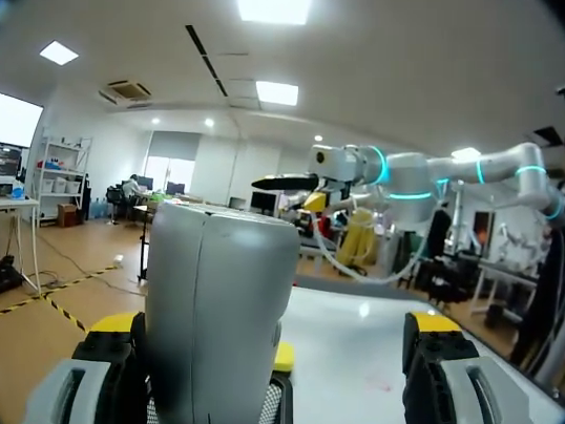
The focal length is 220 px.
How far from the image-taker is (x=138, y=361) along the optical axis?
5.6cm

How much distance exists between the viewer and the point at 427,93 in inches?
78.84

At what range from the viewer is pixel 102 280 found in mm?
1532

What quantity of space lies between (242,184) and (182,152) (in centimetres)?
164.1

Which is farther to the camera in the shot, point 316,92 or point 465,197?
point 465,197

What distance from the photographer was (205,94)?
10.577ft

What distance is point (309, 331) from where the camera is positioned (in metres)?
0.348

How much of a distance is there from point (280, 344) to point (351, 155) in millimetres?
377

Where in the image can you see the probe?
[216, 318]

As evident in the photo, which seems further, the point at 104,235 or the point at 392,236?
the point at 104,235

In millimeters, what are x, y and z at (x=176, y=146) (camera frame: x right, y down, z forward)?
(-2441, -1547, 4609)

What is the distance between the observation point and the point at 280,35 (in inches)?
66.65

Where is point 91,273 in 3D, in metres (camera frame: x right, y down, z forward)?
(-1.925, 0.601, 1.567)

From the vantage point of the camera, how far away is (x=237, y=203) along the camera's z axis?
4551mm

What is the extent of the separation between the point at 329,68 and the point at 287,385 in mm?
2776

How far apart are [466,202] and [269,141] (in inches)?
186.02

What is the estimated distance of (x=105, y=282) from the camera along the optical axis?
1.525 metres

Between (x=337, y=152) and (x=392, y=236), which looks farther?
(x=392, y=236)
